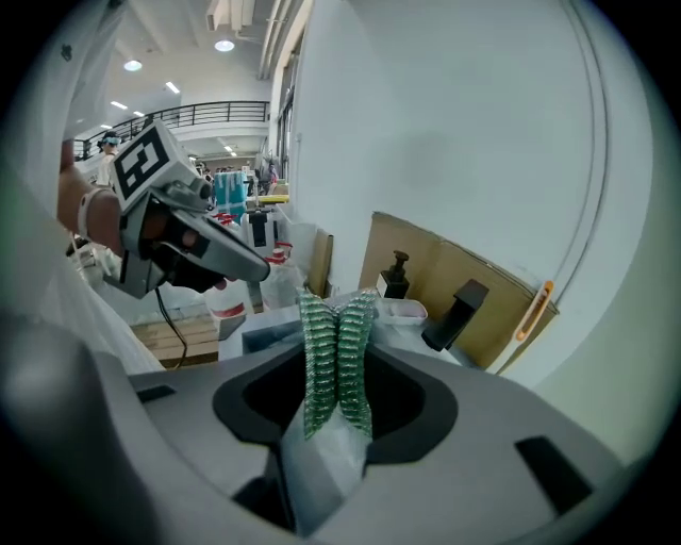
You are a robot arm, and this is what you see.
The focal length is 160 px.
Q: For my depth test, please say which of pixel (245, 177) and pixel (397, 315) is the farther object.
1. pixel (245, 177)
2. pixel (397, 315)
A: 1
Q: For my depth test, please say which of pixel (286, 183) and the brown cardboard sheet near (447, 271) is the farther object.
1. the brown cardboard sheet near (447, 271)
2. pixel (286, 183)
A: 2
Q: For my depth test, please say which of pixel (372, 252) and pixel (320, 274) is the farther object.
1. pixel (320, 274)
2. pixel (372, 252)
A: 1
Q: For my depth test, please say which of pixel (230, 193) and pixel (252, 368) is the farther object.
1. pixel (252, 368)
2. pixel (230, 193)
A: 2
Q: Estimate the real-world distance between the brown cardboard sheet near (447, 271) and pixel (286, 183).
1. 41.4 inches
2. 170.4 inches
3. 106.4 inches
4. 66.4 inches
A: 3
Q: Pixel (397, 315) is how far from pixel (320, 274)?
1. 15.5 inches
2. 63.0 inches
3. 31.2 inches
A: 3
